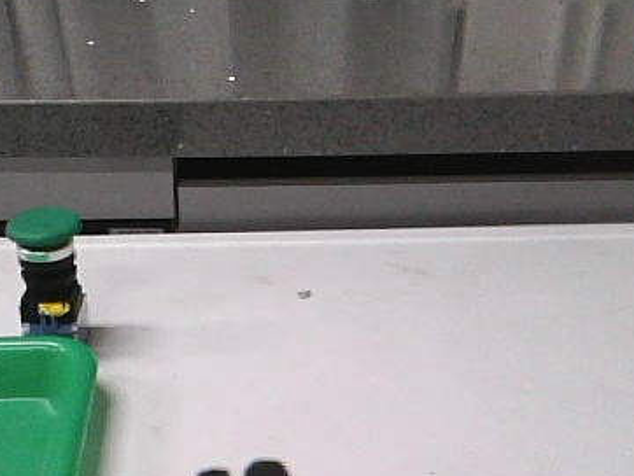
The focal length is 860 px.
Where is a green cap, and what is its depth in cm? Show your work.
Location: (48, 228)
Opposite edges: (7, 228), (81, 228)
Apparent span = 81 - 7 = 74 px
Real span ≈ 3.6 cm
Distance = focal length × real span / apparent span = 860 × 3.6 / 74 = 41.8 cm
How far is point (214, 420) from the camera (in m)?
0.415
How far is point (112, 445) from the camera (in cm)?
39.9
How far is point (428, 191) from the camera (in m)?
0.600
